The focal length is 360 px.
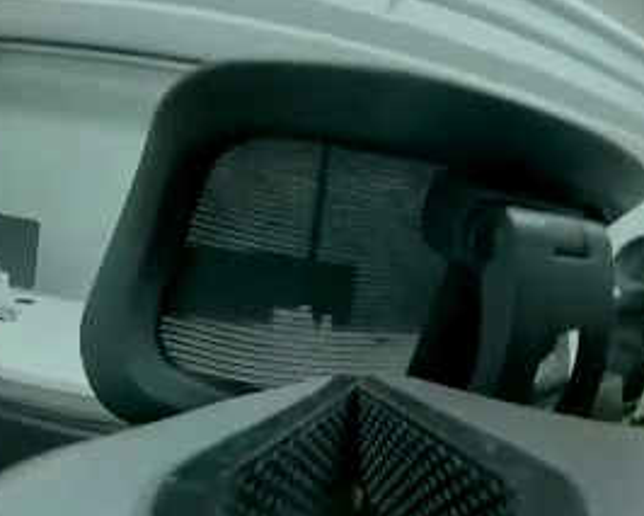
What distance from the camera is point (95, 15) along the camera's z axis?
3.788 ft

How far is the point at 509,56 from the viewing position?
1.35m

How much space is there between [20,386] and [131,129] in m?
1.12

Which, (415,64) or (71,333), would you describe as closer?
(71,333)

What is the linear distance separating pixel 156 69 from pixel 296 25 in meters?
0.64

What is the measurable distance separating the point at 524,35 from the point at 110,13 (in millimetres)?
1671

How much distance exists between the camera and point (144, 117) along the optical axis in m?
1.38

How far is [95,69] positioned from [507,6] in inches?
67.55

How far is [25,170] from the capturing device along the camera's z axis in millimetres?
1276

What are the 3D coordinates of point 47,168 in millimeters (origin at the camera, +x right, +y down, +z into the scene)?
(-1154, -341, 1299)

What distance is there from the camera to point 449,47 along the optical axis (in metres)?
1.33

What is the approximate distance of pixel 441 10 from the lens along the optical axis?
4.185ft

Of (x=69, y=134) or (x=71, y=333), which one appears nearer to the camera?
(x=71, y=333)

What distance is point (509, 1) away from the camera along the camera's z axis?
1088mm

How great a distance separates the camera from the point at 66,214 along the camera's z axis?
1.33 m

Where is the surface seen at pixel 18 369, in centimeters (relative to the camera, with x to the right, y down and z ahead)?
(-59.0, 23.4, 60.0)

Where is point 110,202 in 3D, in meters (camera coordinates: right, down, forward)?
(-0.868, -0.209, 1.371)

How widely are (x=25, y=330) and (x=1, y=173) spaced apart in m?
0.95

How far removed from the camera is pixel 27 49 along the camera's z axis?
121.5cm

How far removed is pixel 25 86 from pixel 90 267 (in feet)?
2.83
